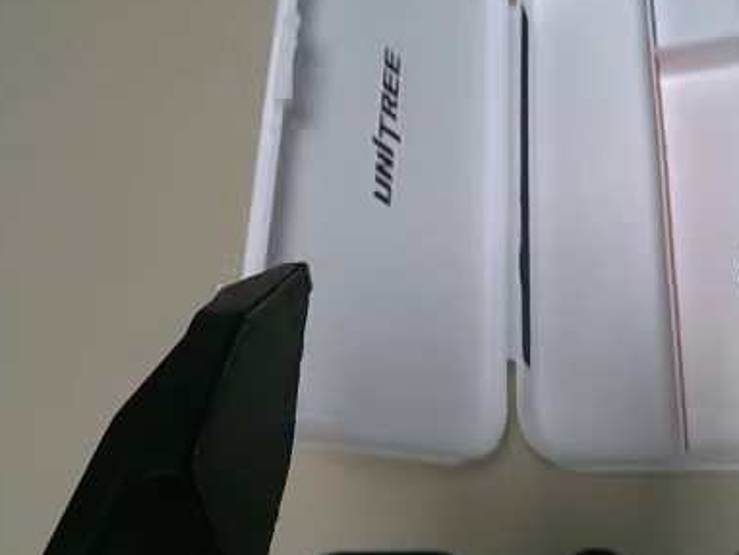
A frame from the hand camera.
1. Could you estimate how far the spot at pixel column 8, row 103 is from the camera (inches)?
It's about 15.5 inches away.
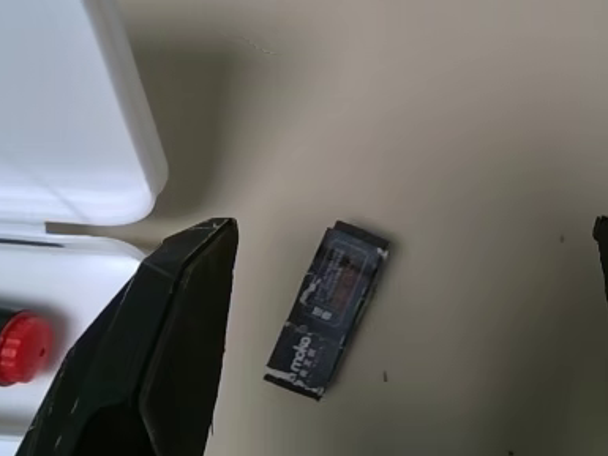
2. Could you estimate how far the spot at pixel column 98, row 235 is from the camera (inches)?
It's about 6.8 inches away.
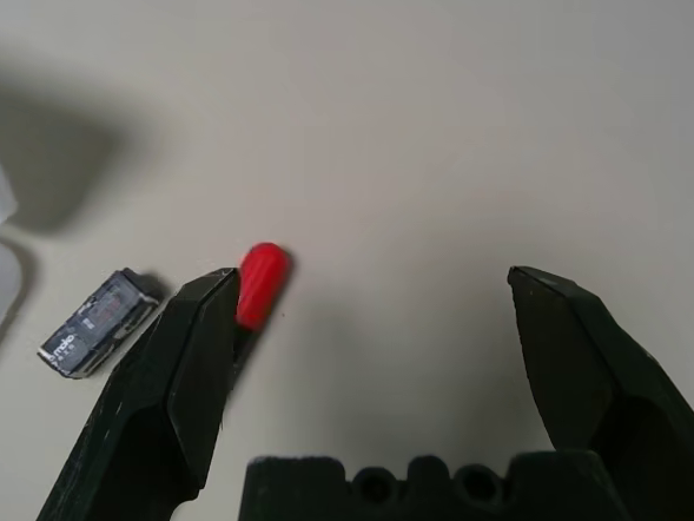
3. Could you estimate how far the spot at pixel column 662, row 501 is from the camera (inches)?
It's about 2.8 inches away.
